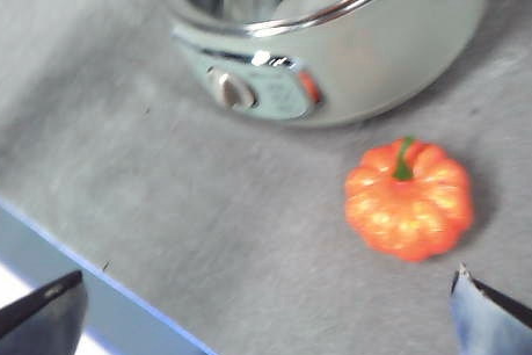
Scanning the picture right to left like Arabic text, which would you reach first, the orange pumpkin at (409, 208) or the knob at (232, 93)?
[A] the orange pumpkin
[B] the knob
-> A
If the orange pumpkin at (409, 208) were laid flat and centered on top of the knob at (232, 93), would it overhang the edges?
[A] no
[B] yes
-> B
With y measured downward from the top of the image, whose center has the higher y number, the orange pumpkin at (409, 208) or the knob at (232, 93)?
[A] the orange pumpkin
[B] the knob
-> A
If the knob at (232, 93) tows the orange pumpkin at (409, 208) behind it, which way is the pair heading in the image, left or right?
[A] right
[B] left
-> B
